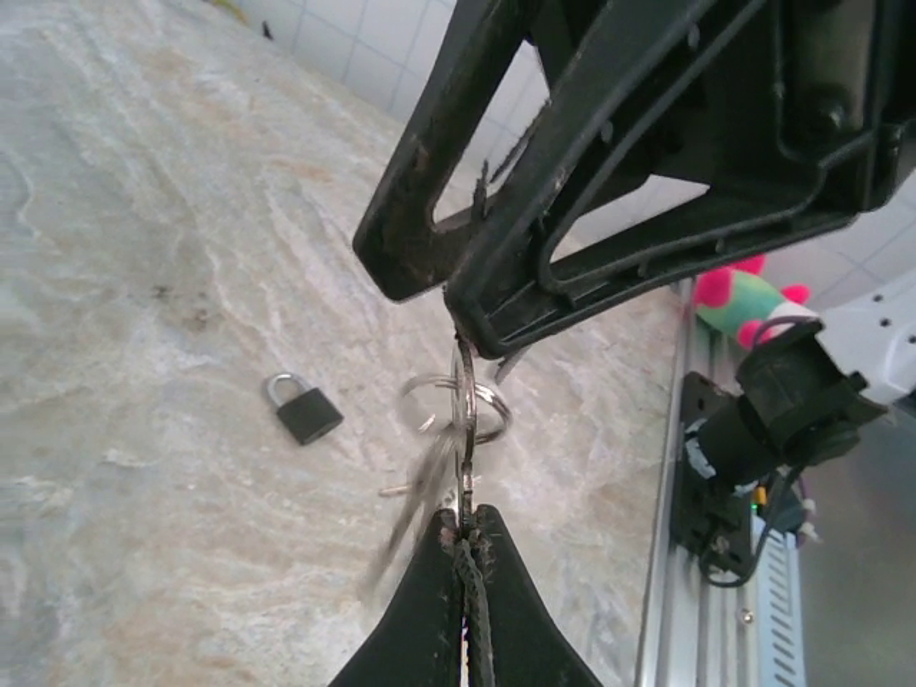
nearer the camera, the plush toy near [736, 299] or the small dark padlock near [309, 415]: The small dark padlock.
required jaw opening for the small dark padlock near [309, 415]: 3.1 centimetres.
